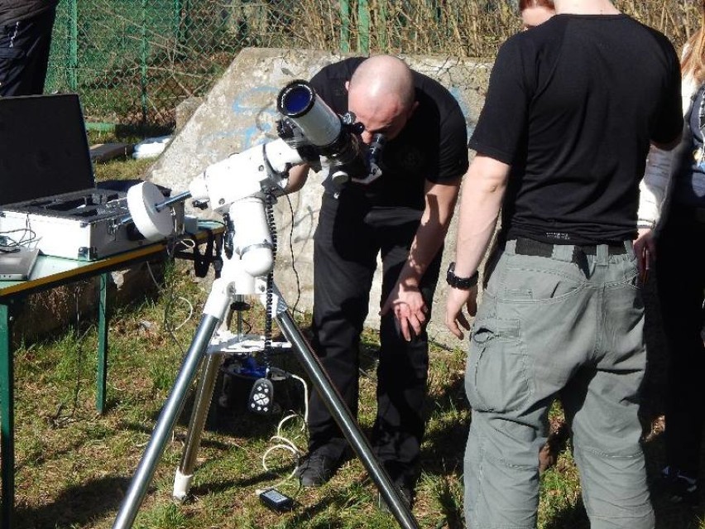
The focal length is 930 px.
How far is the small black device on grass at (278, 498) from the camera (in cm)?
340.4
